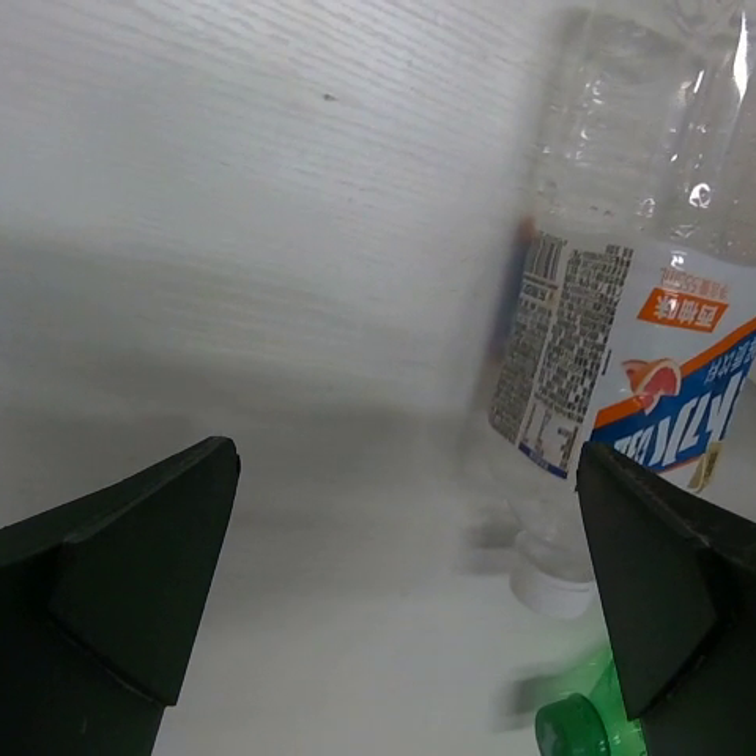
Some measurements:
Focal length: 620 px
For the green bottle, what's the left/right correction for the gripper? Reply in plain English. Something like 2.8 inches right.
